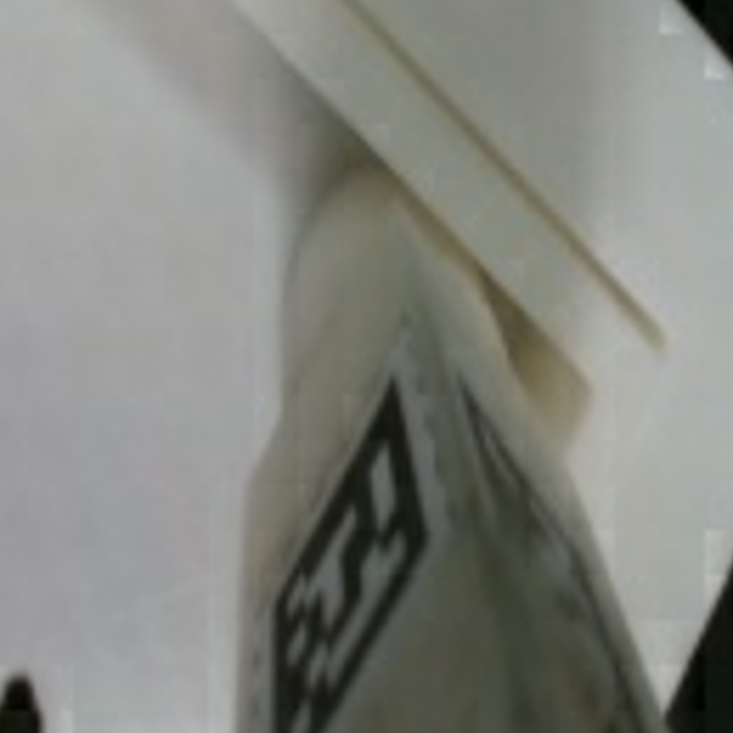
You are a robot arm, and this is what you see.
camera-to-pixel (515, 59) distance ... 11.0 cm
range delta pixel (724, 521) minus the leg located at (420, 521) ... 4.7 cm
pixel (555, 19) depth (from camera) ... 10.9 cm
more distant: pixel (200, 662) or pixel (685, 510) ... pixel (200, 662)
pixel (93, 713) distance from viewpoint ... 15.4 cm
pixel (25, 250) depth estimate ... 13.7 cm
